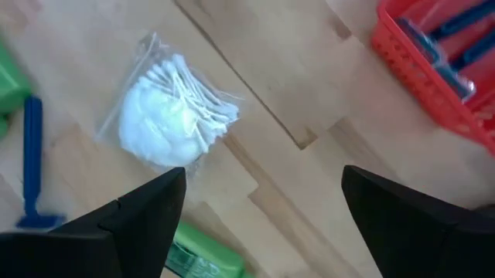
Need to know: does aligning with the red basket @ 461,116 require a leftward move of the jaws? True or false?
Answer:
false
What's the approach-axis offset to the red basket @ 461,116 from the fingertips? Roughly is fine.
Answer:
approximately 4 centimeters
